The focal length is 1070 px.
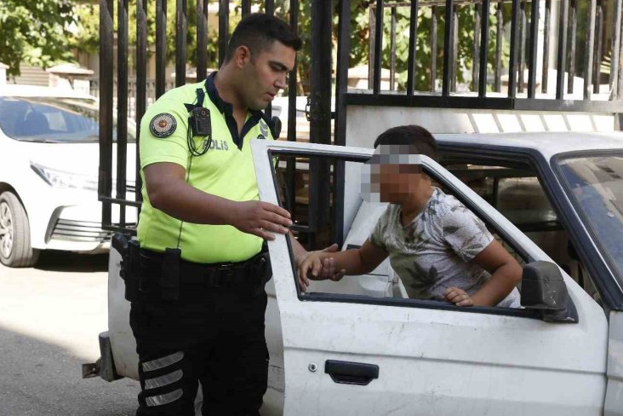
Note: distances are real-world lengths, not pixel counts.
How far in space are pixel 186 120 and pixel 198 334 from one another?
2.22ft

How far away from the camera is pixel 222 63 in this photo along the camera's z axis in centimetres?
372

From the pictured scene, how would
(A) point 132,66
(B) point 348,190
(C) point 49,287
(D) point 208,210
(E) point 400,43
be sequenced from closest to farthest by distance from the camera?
(D) point 208,210, (B) point 348,190, (C) point 49,287, (E) point 400,43, (A) point 132,66

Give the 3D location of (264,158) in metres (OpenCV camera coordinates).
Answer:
(-0.14, -0.15, 3.20)

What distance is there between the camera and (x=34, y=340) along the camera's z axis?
23.1 feet

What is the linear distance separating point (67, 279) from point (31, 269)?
1.95 feet

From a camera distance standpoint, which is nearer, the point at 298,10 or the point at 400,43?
the point at 298,10

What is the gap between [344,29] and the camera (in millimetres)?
4596

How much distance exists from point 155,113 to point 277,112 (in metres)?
5.21

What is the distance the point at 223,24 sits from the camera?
4.89 m

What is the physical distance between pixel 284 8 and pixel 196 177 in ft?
29.8

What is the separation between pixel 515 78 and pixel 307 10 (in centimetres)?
650

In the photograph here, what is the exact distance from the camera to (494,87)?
8.44 meters

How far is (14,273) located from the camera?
31.3 ft

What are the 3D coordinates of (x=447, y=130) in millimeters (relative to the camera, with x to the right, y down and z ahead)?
(579, -332, 4548)

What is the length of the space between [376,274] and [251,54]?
91 cm

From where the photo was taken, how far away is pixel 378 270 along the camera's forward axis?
3767 millimetres

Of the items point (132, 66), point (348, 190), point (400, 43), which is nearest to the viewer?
point (348, 190)

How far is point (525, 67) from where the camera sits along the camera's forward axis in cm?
1029

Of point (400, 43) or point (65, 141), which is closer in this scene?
point (65, 141)

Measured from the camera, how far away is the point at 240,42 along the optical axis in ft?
11.2

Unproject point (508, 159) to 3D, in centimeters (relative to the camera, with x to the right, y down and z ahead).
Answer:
(67, -16, 365)

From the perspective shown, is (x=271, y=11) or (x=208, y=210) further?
(x=271, y=11)
